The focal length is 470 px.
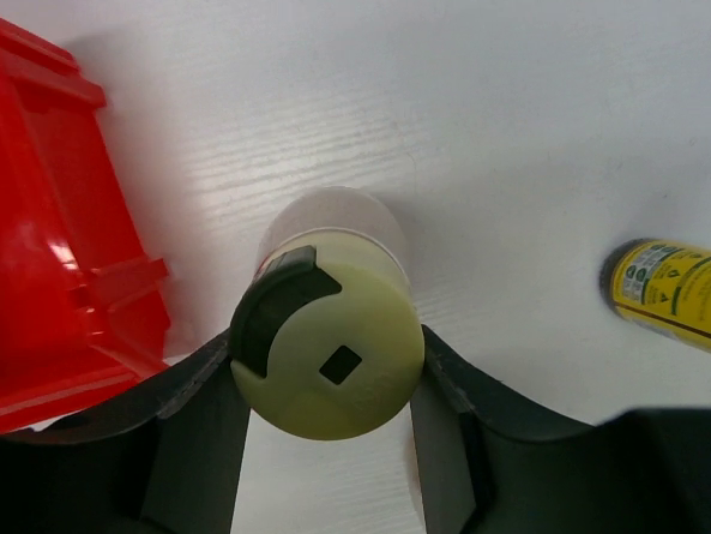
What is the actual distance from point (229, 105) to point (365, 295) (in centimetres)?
16.1

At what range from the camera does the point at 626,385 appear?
249mm

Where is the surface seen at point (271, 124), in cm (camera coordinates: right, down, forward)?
(-4.1, -6.9, 22.9)

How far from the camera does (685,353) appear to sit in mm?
246

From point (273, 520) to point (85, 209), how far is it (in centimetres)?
19.4

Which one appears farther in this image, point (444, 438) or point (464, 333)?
point (464, 333)

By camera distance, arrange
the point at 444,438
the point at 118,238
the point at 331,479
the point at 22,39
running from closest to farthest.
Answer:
the point at 444,438 → the point at 22,39 → the point at 118,238 → the point at 331,479

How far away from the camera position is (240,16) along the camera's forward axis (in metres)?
0.222

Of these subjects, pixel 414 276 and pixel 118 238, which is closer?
pixel 118 238

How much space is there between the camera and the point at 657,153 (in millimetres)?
231

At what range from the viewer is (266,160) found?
0.232 m

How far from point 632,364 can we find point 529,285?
72 millimetres

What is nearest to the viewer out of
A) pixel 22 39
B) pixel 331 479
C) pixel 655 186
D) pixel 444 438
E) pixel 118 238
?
pixel 444 438

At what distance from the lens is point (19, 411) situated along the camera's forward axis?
210mm

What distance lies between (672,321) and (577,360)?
6.7cm

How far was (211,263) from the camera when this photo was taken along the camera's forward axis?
24.0cm

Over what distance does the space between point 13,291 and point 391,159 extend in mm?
206

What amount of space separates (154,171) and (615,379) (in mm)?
263

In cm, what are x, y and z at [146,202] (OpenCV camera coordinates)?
(-10.5, -3.3, 23.5)

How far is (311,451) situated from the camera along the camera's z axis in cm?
25.5

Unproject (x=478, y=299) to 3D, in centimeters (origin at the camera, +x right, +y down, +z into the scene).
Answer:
(6.4, 1.7, 24.2)

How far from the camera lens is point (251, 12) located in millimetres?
222

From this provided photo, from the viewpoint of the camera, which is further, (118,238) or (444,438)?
(118,238)
